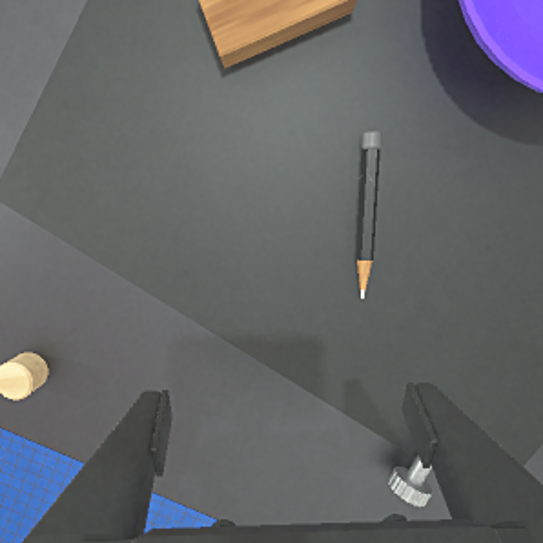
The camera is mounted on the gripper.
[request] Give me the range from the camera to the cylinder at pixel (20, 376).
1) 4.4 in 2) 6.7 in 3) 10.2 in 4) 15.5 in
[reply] 3
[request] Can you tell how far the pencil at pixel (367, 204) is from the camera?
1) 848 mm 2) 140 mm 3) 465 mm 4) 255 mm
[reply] 4
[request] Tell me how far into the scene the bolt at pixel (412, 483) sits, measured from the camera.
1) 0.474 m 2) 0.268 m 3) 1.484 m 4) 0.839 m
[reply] 2
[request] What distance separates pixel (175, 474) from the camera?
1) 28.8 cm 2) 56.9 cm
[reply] 1
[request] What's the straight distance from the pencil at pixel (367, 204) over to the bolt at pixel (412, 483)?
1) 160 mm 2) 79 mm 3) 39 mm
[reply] 1
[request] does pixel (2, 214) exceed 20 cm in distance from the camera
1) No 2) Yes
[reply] 2
